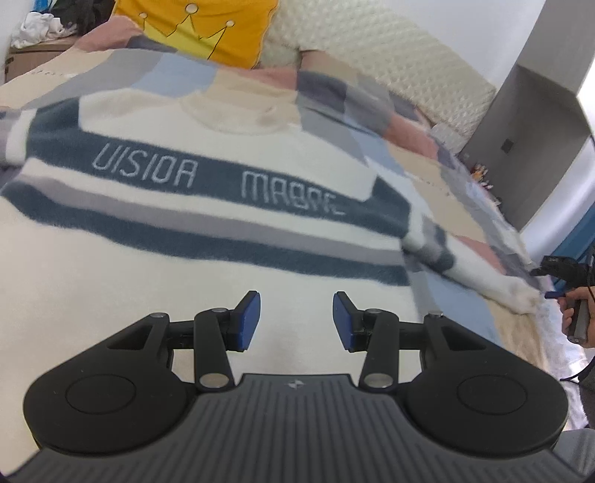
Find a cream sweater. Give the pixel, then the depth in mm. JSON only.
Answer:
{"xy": [193, 208], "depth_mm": 278}

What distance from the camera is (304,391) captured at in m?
0.06

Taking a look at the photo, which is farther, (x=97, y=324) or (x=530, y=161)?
(x=530, y=161)

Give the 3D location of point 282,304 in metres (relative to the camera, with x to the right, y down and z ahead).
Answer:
(-0.015, 0.062, 0.238)

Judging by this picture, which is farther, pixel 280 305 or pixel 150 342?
pixel 280 305

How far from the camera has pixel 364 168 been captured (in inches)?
20.09

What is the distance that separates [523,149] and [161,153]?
188.1 centimetres

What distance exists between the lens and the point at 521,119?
1182mm

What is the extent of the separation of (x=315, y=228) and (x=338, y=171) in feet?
0.57

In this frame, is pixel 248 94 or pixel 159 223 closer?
pixel 159 223

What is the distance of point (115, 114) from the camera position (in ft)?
1.08

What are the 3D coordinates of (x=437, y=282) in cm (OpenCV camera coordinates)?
(21.8, 7.7, 39.3)

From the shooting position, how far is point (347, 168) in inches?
18.99

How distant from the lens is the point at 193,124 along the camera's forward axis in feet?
1.33

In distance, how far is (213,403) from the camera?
0.05 meters

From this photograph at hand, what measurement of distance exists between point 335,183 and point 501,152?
1.59 metres

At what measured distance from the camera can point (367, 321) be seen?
0.343 ft

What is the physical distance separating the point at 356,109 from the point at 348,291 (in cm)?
72.4

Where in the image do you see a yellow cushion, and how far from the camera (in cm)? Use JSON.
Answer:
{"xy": [200, 25], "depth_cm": 72.2}
